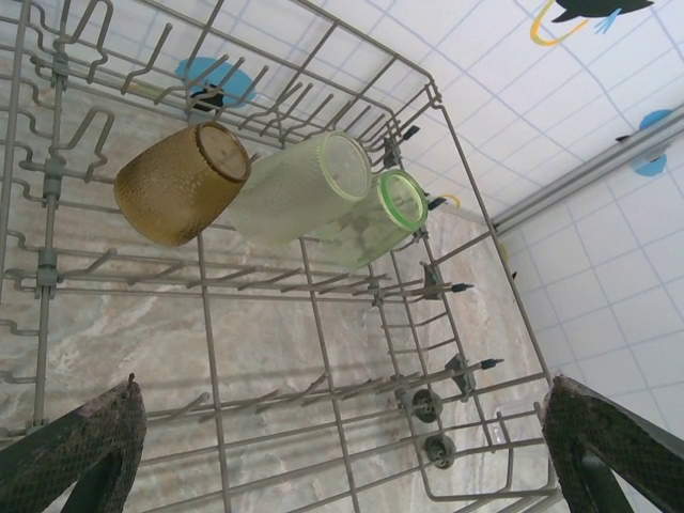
**For a two-finger grasp, how wide is the amber-brown tumbler?**
Best guess: 2.6 inches.

**If you measured the amber-brown tumbler with a tape, what would you get along its longest side?**
Around 3.8 inches, longest side.

**Distance, the dish rack at (62, 53) to the amber-brown tumbler at (184, 181)?**
About 7.7 inches.

